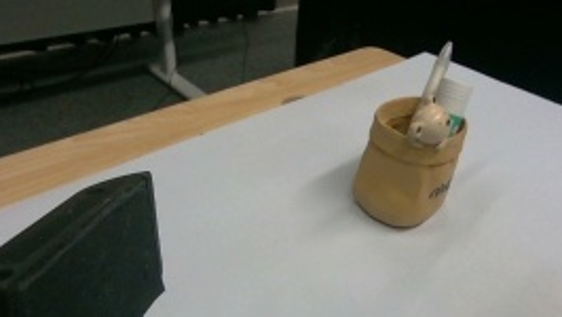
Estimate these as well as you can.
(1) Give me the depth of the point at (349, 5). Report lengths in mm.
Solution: 1394 mm
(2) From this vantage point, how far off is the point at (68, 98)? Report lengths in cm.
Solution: 180.5 cm
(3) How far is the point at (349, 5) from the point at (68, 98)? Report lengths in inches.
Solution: 43.1 in
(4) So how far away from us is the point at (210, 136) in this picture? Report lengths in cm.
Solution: 44.9 cm
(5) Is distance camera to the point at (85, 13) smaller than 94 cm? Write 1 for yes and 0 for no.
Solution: 0
